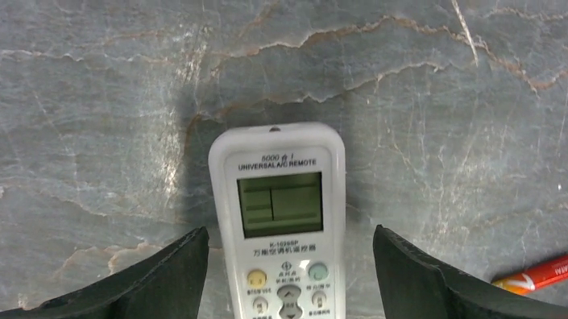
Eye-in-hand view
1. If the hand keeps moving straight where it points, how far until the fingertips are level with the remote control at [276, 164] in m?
0.006
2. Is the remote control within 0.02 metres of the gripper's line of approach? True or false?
False.
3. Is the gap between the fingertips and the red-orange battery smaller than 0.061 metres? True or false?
False.
